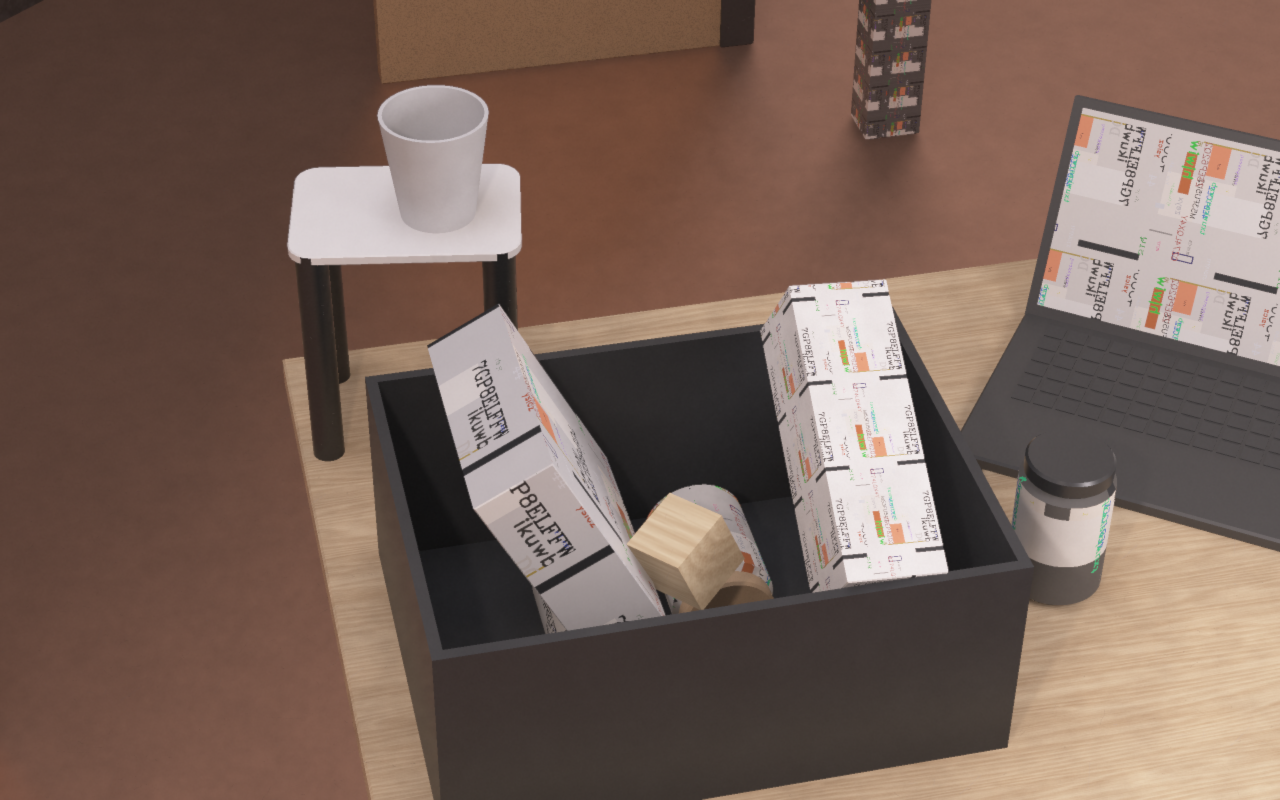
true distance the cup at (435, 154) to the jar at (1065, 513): 53 cm
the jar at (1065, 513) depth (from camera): 173 cm
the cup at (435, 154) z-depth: 177 cm
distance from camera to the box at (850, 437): 159 cm
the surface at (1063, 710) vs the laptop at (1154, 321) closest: the surface at (1063, 710)
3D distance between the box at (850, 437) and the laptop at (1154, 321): 54 cm
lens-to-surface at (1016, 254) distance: 377 cm
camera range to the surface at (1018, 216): 386 cm
